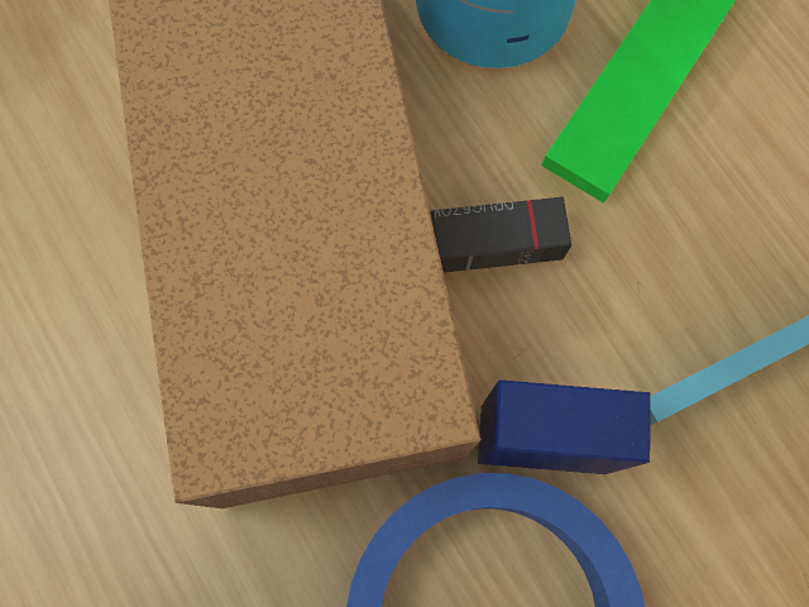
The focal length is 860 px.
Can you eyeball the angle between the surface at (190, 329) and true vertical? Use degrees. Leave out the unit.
90
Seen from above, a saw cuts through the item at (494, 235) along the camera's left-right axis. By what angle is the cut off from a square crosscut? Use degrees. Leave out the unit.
82
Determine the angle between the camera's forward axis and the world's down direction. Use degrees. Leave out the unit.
15
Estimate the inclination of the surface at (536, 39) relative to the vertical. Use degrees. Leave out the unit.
0
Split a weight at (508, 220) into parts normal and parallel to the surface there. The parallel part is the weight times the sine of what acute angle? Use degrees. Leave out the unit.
0
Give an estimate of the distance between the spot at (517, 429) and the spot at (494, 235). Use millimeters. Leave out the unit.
86
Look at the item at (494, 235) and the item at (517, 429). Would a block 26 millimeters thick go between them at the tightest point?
Yep
